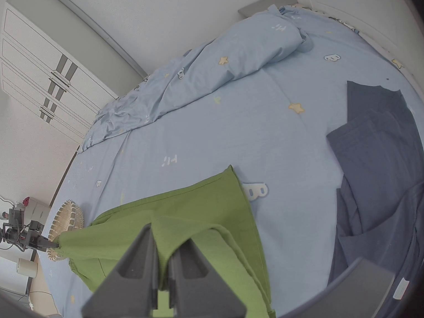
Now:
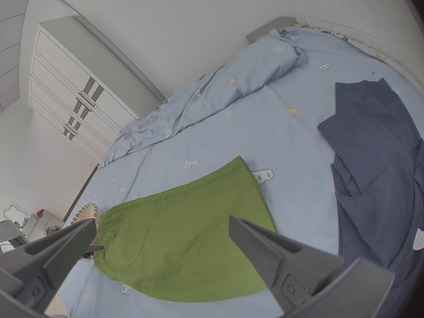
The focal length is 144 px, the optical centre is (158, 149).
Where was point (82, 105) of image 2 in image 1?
[56, 85]
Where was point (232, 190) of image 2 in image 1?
[218, 208]
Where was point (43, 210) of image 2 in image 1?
[29, 198]
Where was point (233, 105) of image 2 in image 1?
[223, 90]
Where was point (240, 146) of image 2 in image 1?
[229, 147]
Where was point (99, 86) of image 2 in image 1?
[73, 64]
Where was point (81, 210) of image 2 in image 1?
[61, 208]
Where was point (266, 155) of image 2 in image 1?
[261, 163]
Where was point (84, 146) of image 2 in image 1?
[63, 128]
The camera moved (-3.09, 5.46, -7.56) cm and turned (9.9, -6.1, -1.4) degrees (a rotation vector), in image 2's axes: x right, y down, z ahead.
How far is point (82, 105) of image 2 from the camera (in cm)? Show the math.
In image 1: (56, 85)
Lens distortion: too large to triangulate
Estimated depth ≈ 157.0 cm
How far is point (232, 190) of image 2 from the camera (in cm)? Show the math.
In image 1: (218, 208)
Lens distortion: too large to triangulate
Estimated depth ≈ 26.5 cm
